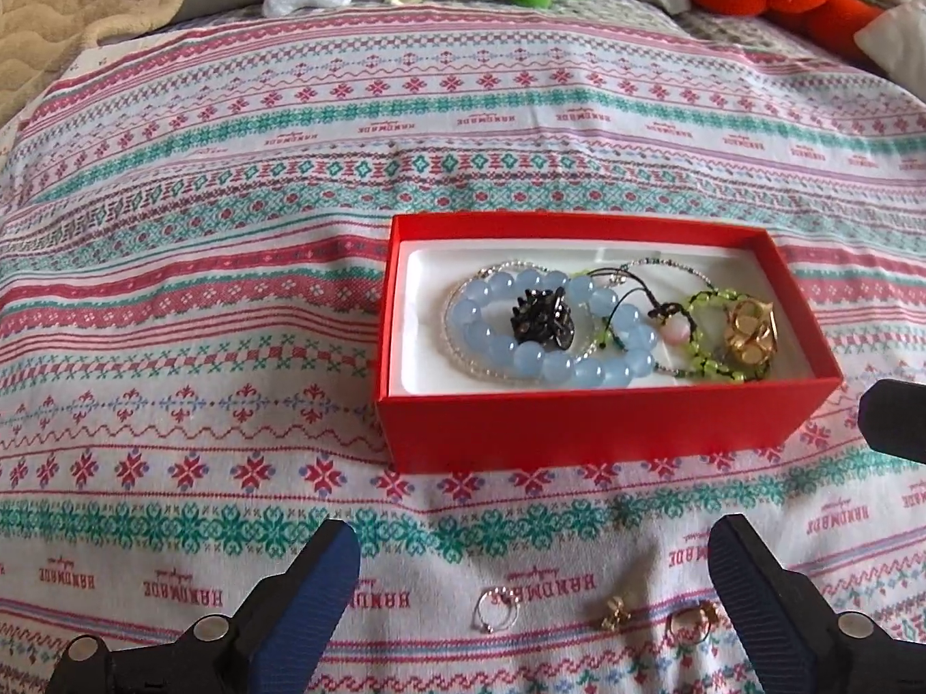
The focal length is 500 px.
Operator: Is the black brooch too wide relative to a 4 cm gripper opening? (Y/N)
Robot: N
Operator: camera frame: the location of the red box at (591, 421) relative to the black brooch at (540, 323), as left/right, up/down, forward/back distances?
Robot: 1.8 cm right, 3.6 cm down and 1.1 cm back
